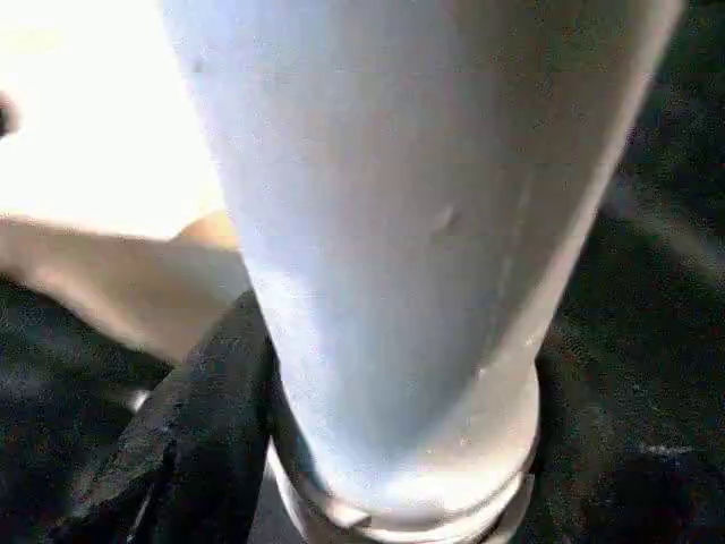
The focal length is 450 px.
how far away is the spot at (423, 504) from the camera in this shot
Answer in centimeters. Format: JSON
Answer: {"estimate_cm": 7.7}
